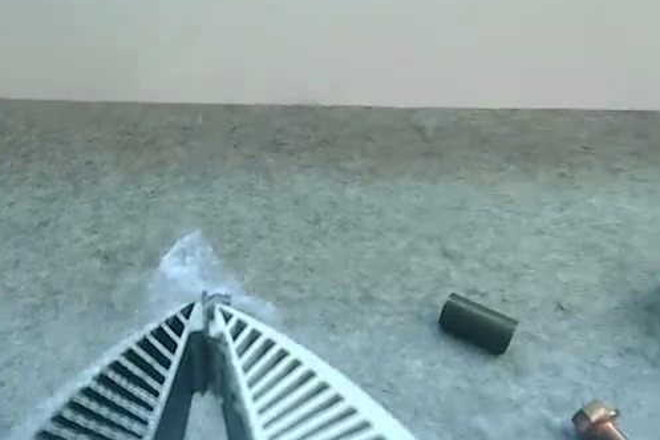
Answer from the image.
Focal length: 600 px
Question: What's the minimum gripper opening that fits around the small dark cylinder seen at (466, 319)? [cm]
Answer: 1.8

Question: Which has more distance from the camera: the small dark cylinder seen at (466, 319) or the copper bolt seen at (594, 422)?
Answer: small dark cylinder

